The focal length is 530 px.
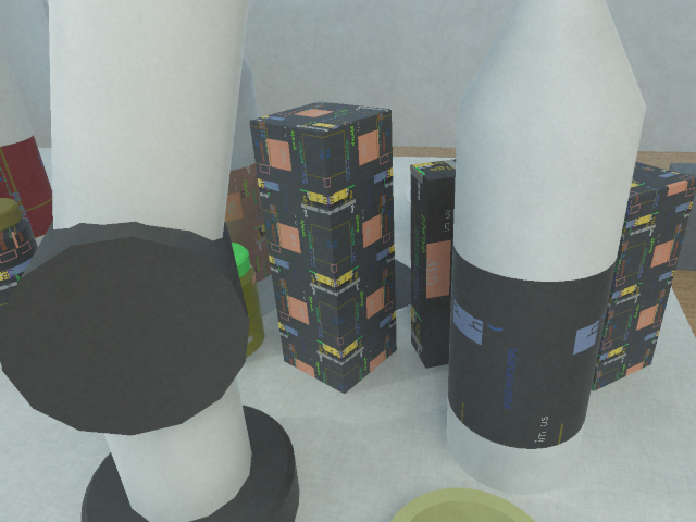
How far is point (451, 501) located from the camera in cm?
30.5

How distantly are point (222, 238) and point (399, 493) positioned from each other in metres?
0.20

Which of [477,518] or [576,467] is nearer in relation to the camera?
[477,518]

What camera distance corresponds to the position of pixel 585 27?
8.91 inches

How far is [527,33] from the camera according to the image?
0.23 meters

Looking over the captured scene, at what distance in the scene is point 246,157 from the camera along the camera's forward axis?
46.6cm

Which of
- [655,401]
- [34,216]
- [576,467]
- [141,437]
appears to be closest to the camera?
[141,437]

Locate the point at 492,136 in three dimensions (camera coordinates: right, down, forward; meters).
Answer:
(0.067, -0.058, 0.244)

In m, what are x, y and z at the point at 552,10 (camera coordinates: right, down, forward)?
(0.089, -0.109, 0.228)

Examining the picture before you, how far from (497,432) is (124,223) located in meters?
0.24

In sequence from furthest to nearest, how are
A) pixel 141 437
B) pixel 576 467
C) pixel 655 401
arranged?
pixel 655 401, pixel 576 467, pixel 141 437

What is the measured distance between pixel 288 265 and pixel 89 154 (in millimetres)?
216

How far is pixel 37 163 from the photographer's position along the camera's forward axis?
640 mm

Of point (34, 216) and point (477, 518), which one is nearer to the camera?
point (477, 518)

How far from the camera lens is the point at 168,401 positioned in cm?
23.4

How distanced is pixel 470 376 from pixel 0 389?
0.40m

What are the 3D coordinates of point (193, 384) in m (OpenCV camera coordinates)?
(-0.069, 0.055, 0.234)

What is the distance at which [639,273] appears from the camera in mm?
374

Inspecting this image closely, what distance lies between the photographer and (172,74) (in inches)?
7.63

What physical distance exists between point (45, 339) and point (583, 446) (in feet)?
1.10

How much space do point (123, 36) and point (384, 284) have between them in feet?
0.93

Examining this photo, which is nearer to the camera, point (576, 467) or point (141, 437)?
point (141, 437)

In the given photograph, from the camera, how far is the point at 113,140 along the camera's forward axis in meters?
0.20
